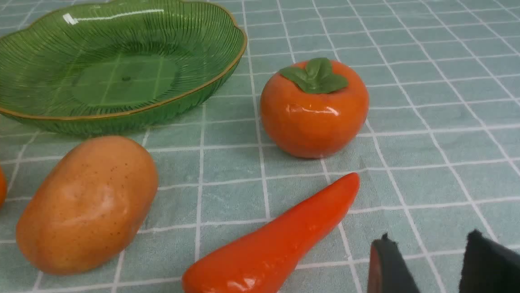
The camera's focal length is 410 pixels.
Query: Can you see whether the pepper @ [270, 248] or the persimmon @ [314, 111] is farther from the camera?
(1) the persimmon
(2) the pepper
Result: (1)
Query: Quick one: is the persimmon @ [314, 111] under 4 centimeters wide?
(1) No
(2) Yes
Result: (1)
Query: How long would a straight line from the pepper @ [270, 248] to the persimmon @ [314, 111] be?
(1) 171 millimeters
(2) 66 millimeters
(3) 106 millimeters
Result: (3)
